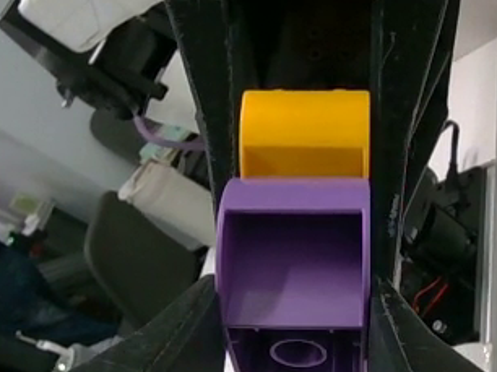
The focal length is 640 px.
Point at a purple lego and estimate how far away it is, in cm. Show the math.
Pixel: (294, 272)
Opposite edges: (216, 285), (369, 285)
Span in pixels = 369 - 216 = 153 px
Real span ≈ 3.2 cm
Distance = focal length × real span / span in pixels = 640 × 3.2 / 153 = 13.4 cm
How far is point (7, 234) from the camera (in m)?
2.88
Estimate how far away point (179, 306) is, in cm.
11.9
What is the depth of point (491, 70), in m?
0.75
